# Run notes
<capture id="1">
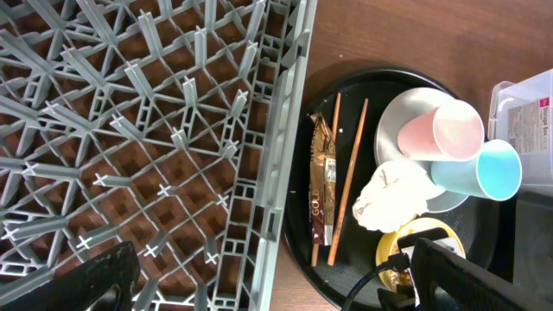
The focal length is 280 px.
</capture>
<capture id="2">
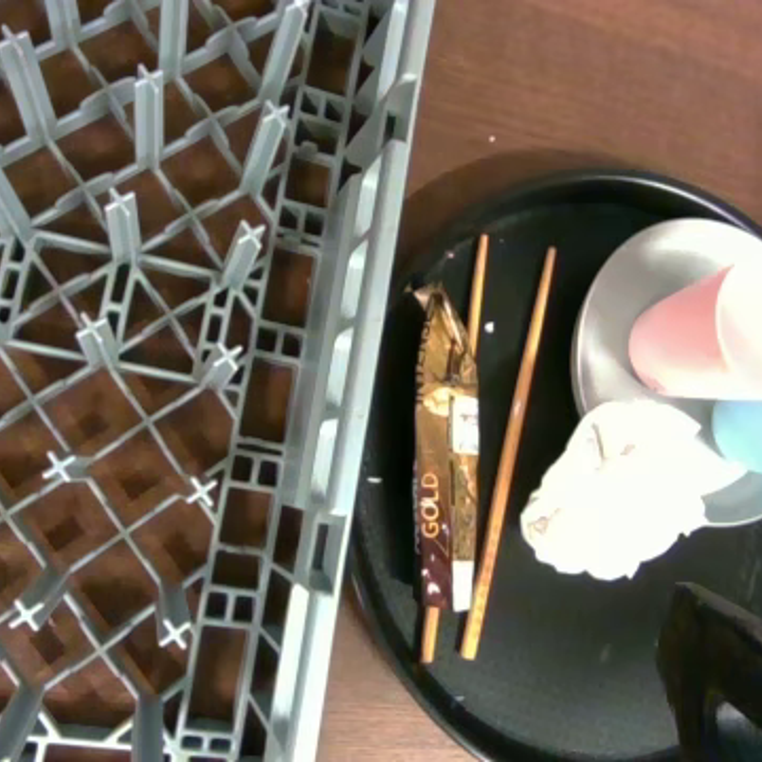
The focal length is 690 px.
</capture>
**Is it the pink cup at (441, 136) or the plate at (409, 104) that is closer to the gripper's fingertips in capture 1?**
the pink cup

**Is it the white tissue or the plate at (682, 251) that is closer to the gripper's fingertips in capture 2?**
the white tissue

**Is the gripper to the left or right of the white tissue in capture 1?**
left

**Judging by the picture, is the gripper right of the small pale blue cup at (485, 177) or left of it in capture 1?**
left

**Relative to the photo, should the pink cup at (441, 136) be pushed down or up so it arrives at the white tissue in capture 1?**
down

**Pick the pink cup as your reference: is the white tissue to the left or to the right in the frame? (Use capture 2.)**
left

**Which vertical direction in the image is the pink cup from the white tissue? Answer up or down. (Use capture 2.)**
up

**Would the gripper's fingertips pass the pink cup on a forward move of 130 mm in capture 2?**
no

